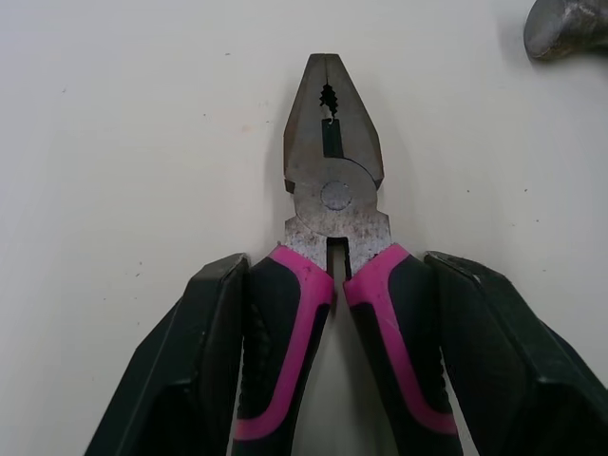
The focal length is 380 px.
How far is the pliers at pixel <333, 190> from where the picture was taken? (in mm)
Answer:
Around 96 millimetres
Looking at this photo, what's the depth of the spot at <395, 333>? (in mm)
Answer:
Around 73 millimetres
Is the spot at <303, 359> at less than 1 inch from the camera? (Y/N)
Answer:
N
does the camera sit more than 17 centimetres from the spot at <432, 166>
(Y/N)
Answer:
N
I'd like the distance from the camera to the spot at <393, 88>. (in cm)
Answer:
Around 10.7 centimetres
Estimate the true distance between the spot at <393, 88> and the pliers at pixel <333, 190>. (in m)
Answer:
Around 0.037 metres
